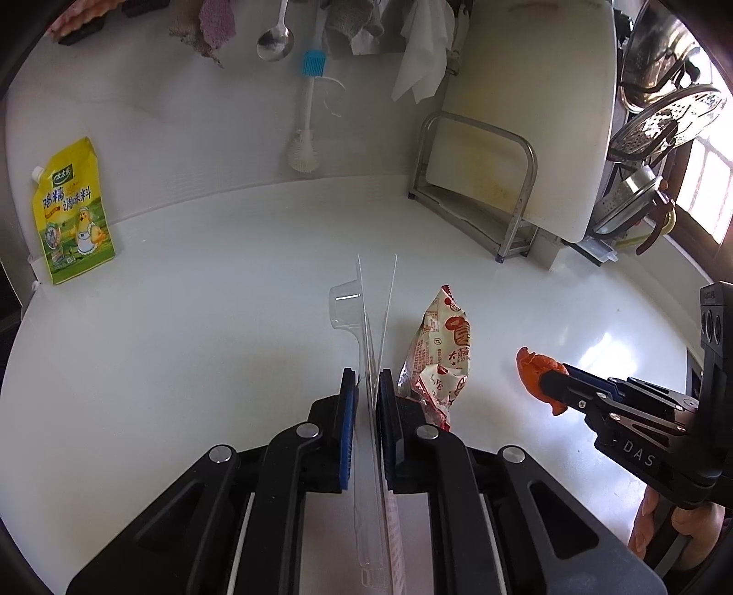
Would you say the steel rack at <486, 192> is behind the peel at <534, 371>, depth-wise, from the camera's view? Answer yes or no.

Yes.

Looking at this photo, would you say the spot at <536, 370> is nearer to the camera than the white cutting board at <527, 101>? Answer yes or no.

Yes.

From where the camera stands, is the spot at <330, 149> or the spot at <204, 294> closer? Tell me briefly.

Going with the spot at <204, 294>.

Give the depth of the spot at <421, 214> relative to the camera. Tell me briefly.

Its depth is about 42.7 cm.

